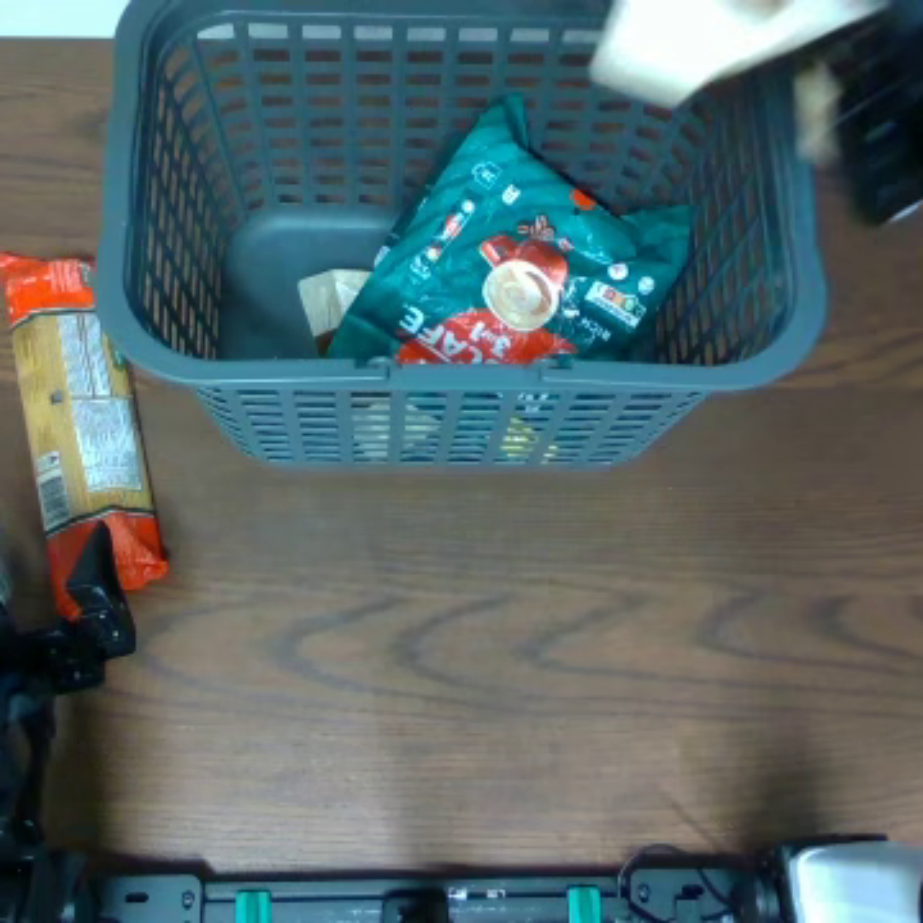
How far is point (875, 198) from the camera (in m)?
0.503
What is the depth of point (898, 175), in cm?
49.8
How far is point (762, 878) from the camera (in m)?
0.715
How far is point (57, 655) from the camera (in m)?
0.716
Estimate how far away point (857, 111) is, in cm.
47.0
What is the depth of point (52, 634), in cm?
70.0
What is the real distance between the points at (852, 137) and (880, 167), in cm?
2.5
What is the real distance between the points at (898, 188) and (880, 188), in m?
0.009
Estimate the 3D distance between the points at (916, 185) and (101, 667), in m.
0.531
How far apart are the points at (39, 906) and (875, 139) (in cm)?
56.0
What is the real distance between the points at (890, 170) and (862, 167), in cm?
1.5
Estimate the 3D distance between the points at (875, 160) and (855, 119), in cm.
2.6
